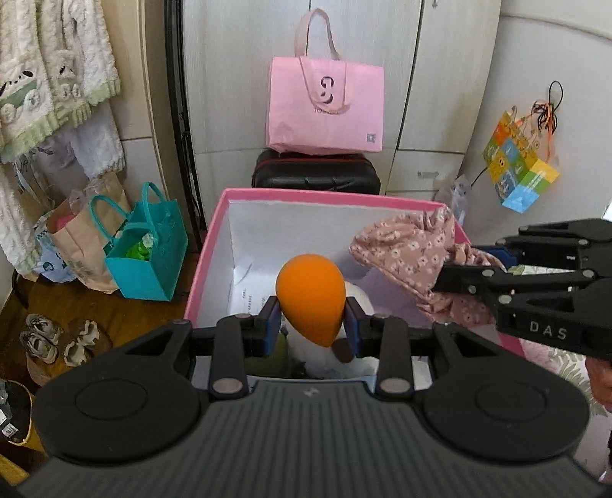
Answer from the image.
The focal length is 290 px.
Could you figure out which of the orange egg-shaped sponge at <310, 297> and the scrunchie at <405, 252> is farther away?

The scrunchie

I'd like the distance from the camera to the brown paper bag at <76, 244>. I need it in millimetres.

660 millimeters

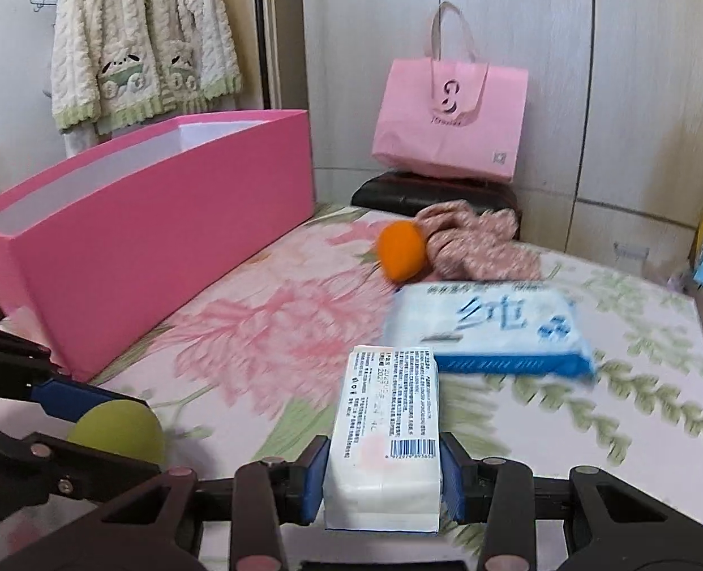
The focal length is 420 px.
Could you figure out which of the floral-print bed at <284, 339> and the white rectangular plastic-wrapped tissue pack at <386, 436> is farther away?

The floral-print bed

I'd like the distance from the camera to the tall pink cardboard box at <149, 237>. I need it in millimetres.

260 millimeters

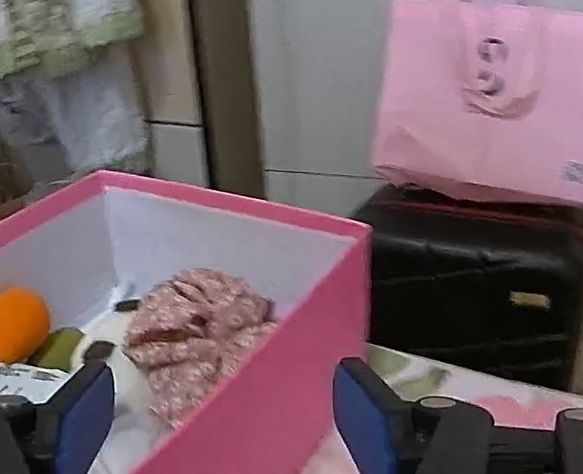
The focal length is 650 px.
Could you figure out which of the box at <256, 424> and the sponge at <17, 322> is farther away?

The sponge

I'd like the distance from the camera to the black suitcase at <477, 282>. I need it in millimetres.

843 millimeters

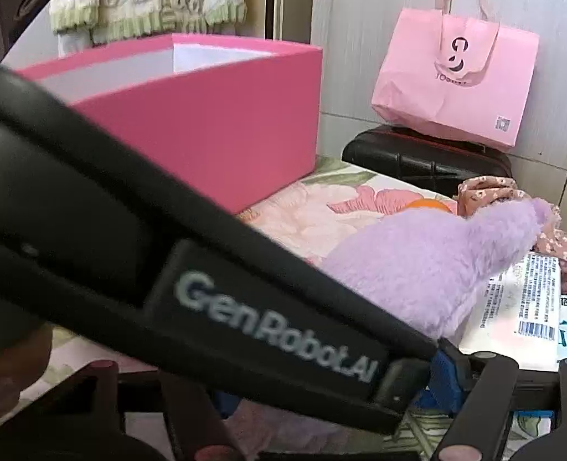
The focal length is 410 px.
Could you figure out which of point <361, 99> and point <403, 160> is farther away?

Point <361, 99>

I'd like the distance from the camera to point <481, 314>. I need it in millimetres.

157 millimeters

